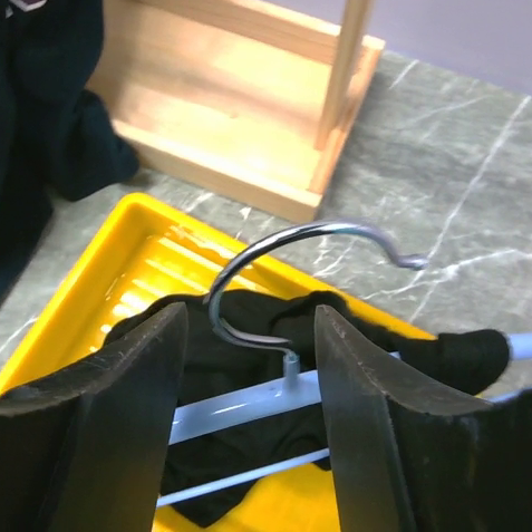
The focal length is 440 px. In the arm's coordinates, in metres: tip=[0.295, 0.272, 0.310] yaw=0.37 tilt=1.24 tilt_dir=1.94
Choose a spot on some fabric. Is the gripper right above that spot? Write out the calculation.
Fabric: pixel (219, 454)
Where the gripper would land: (259, 382)
Gap right in the image ~ -0.035 m
Gap up in the image ~ -0.058 m
Image right, in the arm's axes = (cos(yaw), sin(yaw)) = (cos(0.37), sin(0.37)) = (0.932, 0.362)
Image up, in the arm's axes = (-sin(yaw), cos(yaw)) = (-0.362, 0.932)
Move = gap right * image right + gap up * image up = -0.035 * (0.932, 0.362) + (-0.058) * (-0.362, 0.932) = (-0.012, -0.067) m
New position = tip + move = (0.295, 0.272) + (-0.012, -0.067) = (0.283, 0.205) m
Length of the move = sqrt((-0.012)**2 + (-0.067)**2) = 0.068 m
Lined up (within 0.02 m)? 0.068 >= 0.02, so no
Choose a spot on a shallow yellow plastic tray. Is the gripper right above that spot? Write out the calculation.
Shallow yellow plastic tray: pixel (150, 252)
Where the gripper would land: (259, 382)
Gap right in the image ~ -0.119 m
Gap up in the image ~ 0.139 m
Image right, in the arm's axes = (cos(yaw), sin(yaw)) = (cos(0.37), sin(0.37)) = (0.932, 0.362)
Image up, in the arm's axes = (-sin(yaw), cos(yaw)) = (-0.362, 0.932)
Move = gap right * image right + gap up * image up = -0.119 * (0.932, 0.362) + 0.139 * (-0.362, 0.932) = (-0.161, 0.086) m
New position = tip + move = (0.295, 0.272) + (-0.161, 0.086) = (0.134, 0.358) m
Length of the move = sqrt((-0.161)**2 + 0.086**2) = 0.183 m
Lined up (within 0.02 m)? 0.183 >= 0.02, so no
